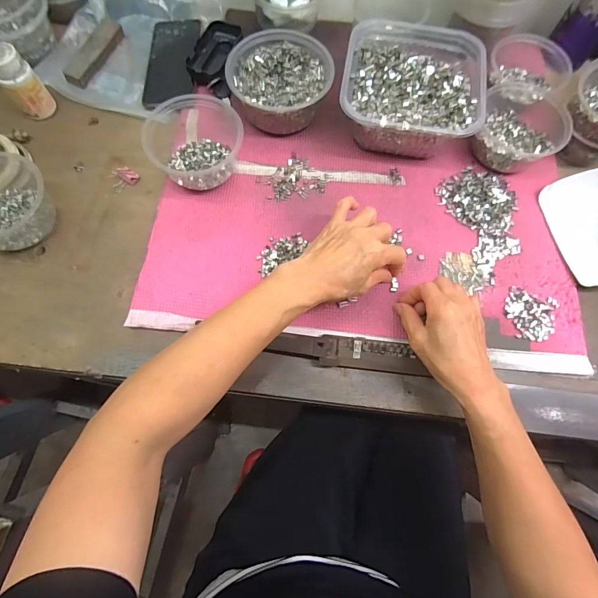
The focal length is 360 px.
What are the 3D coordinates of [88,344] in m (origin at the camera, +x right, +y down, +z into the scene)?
(-0.241, 0.052, 0.414)

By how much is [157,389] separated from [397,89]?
47.3 centimetres

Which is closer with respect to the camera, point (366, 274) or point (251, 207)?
point (366, 274)

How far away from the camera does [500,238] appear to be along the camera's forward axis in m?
0.46

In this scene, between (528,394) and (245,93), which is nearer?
(528,394)

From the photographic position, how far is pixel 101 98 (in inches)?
20.70

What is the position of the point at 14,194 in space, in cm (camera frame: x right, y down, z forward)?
(-35.5, -13.0, 45.1)

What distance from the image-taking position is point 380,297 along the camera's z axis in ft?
1.40

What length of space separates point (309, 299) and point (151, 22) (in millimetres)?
540

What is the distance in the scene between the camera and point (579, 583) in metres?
0.29

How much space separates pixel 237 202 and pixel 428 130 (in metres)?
0.25

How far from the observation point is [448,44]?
47.9cm

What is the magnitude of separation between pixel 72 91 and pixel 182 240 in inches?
11.92

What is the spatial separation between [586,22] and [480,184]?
296 mm

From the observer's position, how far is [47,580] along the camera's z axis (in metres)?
0.20

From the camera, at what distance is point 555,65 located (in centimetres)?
51.0

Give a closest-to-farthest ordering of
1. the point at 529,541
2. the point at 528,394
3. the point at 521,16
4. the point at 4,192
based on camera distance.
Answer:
the point at 529,541 < the point at 528,394 < the point at 4,192 < the point at 521,16

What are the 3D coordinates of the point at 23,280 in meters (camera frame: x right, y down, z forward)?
(-0.330, -0.022, 0.434)

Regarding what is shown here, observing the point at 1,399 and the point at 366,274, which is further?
the point at 1,399

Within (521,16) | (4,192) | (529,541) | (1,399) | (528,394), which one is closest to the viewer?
(529,541)

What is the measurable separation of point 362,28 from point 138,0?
35.4cm

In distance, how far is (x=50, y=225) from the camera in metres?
0.45

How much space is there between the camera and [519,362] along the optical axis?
0.41 m
